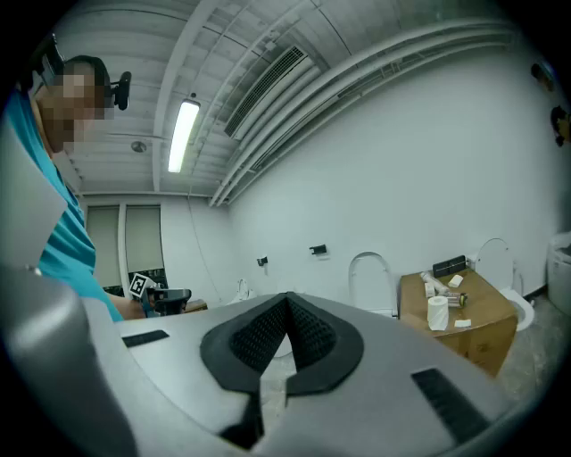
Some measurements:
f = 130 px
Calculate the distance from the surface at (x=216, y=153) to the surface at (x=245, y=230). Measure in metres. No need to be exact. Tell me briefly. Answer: roughly 1.6 m
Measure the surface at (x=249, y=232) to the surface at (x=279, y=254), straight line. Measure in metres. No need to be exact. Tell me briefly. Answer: It's about 0.9 m.
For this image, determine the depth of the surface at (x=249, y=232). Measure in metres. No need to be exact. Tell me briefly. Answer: I'd estimate 2.6 m.
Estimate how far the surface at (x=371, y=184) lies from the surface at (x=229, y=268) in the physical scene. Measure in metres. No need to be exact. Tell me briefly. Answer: About 3.0 m.
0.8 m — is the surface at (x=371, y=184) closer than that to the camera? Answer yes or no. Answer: No.
